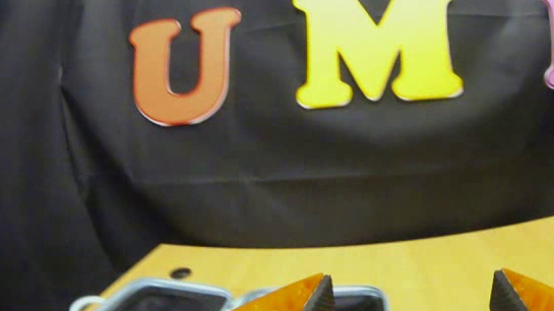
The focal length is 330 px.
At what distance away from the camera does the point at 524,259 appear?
0.433m

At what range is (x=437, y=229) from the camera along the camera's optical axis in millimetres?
634

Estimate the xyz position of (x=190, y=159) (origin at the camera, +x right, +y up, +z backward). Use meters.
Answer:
(-0.210, -0.011, -0.762)

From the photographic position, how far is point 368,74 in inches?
24.13

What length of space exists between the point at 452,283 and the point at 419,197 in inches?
9.28

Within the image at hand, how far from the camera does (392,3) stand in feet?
1.887

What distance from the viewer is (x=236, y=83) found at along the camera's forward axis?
70.2 cm

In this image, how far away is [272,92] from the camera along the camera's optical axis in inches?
26.73

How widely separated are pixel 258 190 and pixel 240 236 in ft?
0.470

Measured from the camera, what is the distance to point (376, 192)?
0.653m

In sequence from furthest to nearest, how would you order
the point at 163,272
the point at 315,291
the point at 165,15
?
the point at 165,15 → the point at 163,272 → the point at 315,291

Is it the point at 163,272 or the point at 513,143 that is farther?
the point at 163,272

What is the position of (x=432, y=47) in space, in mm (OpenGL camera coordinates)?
(298, 252, -564)

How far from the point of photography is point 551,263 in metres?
0.388

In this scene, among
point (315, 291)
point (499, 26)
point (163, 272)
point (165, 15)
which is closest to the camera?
point (315, 291)

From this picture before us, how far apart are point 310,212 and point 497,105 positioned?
0.482m

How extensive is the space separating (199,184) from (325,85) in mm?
389

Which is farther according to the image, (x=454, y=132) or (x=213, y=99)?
(x=213, y=99)

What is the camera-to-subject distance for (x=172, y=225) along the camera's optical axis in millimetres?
818

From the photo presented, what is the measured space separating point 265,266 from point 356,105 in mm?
417

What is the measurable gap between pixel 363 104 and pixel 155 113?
50.9cm

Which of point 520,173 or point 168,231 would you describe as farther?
point 168,231

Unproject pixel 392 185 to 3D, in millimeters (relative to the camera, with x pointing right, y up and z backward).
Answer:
(237, -73, -640)
